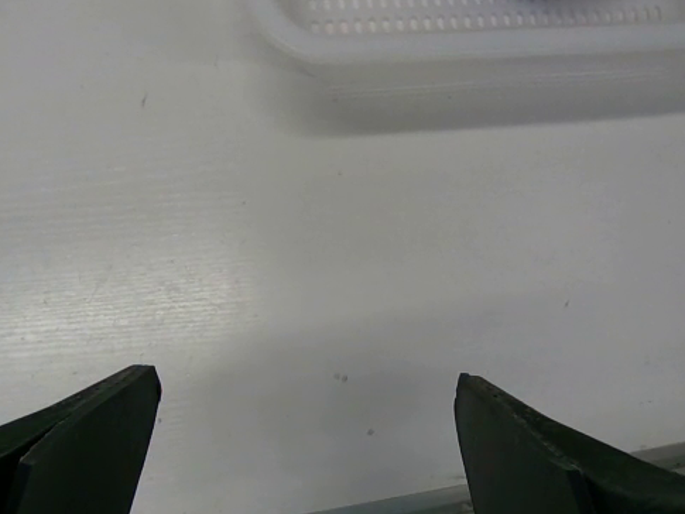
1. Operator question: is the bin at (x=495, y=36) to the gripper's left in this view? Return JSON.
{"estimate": false}
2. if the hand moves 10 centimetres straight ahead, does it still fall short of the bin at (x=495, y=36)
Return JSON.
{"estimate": true}
